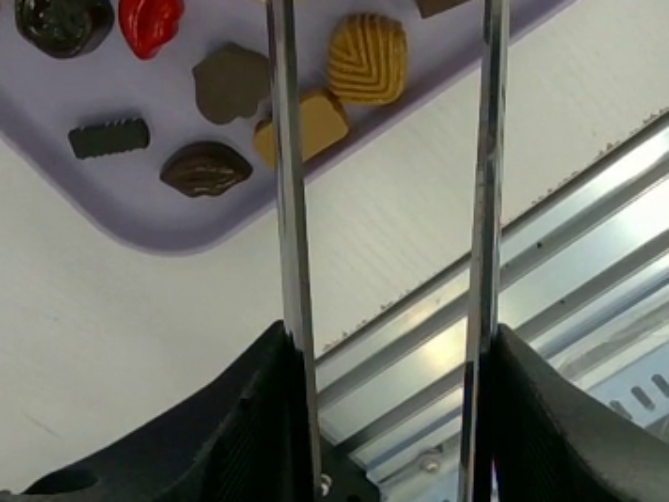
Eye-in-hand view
Q1. Please report the distance between the lens and pixel (175, 369). Reply in plain English.
A1. Pixel (175, 369) lies at roughly 13.1 in from the camera.

Q2. How far is it from pixel (59, 172) over to pixel (342, 267)? Reply in plain English.
A2. The straight-line distance between pixel (59, 172) and pixel (342, 267) is 4.4 in.

Q3. Compare the depth of pixel (126, 469) and pixel (111, 158); which is closer to the camera? Reply in plain English.
A3. Comparing pixel (126, 469) and pixel (111, 158), the smaller distance from the camera belongs to pixel (126, 469).

Q4. Which one is closer to the lens, pixel (342, 267) or pixel (480, 68), in this image? Reply in plain English.
A4. Comparing how far pixel (342, 267) and pixel (480, 68) are from the camera, the nearer is pixel (480, 68).

Q5. the camera and pixel (59, 172) less than 5 in apart? Reply YES or NO.
A5. NO

Q6. Looking at this photo, what's the depth of pixel (258, 331)? Reply in plain English.
A6. The distance between the lens and pixel (258, 331) is 12.6 in.

